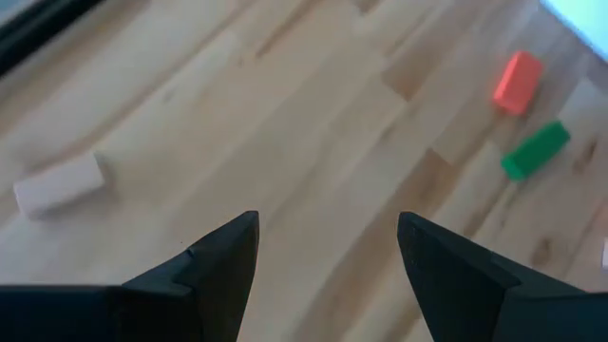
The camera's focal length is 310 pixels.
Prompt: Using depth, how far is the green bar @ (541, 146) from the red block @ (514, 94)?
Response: about 60 mm

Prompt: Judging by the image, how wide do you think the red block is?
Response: about 35 mm

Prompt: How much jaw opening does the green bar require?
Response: about 30 mm

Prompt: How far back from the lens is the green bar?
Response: about 308 mm

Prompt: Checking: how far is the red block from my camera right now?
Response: about 314 mm

